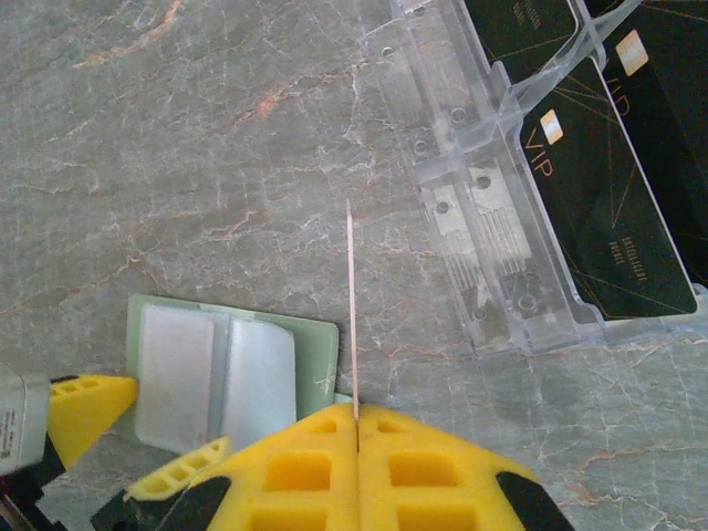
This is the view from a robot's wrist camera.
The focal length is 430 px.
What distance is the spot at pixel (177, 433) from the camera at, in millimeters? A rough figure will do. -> 288 mm
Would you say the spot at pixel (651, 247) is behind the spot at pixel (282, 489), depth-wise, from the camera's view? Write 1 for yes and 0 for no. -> 1
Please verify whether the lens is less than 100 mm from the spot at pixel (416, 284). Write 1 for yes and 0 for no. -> 0
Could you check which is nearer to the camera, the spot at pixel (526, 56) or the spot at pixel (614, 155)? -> the spot at pixel (614, 155)
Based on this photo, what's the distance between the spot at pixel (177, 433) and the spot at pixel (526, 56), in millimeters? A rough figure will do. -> 295 mm
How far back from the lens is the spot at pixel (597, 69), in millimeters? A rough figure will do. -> 138 mm
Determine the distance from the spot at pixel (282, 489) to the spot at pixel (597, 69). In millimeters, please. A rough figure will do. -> 150 mm
